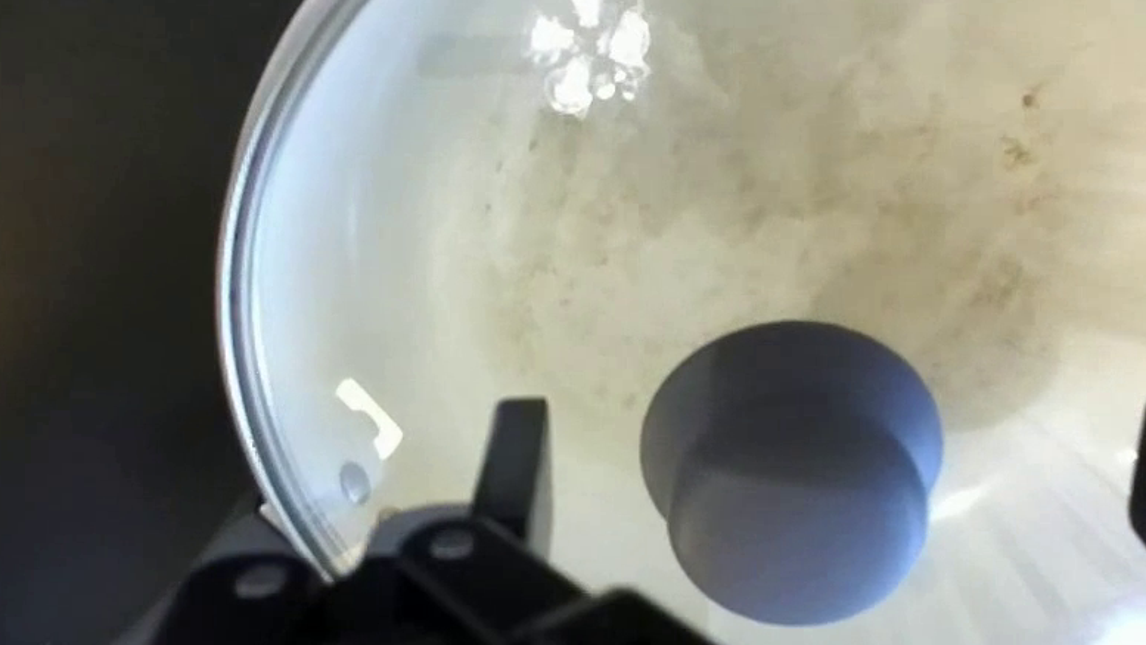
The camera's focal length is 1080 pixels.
**Question:** I'd like to know the width of the rounded grey knob.
**Answer:** Best guess: 5.9 cm.

